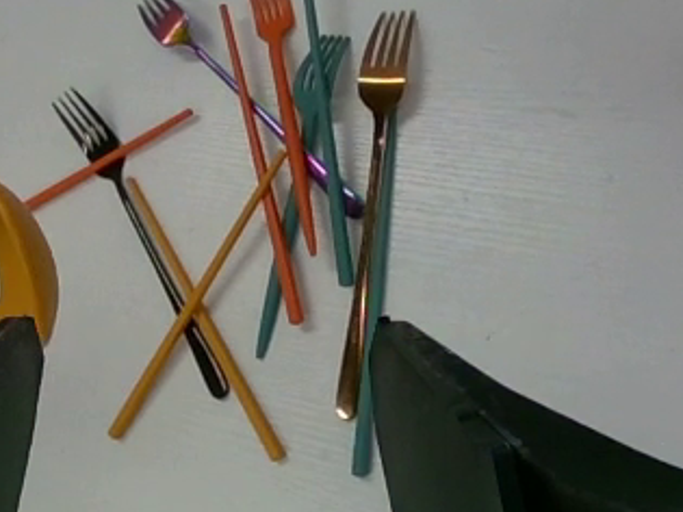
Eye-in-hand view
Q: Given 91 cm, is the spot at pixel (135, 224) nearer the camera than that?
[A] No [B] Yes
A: B
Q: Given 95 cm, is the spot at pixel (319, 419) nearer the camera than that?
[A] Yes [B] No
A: A
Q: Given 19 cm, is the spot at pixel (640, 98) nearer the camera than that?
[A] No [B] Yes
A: A
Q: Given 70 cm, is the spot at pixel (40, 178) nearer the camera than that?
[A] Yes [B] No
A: A
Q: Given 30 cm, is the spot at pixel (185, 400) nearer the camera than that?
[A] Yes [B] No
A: B
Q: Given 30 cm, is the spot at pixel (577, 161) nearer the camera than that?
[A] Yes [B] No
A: B
